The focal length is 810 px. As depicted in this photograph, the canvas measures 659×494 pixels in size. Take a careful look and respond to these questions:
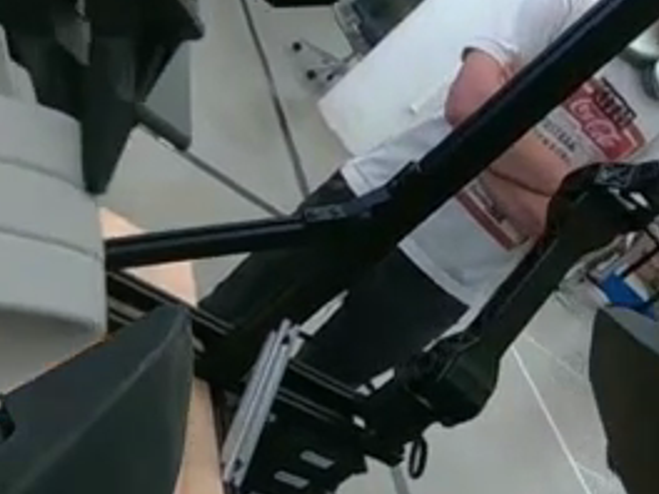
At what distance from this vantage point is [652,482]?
0.092m

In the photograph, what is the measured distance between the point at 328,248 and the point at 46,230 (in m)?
0.507

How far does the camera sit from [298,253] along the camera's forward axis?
30.56 inches

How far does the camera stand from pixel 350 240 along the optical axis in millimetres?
748

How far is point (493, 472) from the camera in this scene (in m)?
3.323

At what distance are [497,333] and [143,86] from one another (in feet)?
2.091

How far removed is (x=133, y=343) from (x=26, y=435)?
0.024m

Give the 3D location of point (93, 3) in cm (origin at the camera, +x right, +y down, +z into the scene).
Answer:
(-8.1, -8.4, 27.2)

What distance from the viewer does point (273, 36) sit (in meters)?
4.996

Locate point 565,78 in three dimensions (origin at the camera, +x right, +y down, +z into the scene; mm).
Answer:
(186, -133, 632)

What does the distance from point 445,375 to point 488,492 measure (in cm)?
247.3

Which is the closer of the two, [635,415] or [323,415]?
[635,415]

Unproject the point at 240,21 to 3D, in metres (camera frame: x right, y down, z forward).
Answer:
(-0.537, -1.366, 4.807)

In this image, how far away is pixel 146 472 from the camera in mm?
88

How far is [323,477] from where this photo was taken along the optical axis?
91.0 centimetres

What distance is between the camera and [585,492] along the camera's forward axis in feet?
12.968

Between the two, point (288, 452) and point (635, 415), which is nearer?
point (635, 415)

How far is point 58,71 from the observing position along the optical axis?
278 millimetres

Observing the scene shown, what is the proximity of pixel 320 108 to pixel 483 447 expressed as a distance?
2.204 m

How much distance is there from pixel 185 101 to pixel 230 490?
51.5 cm
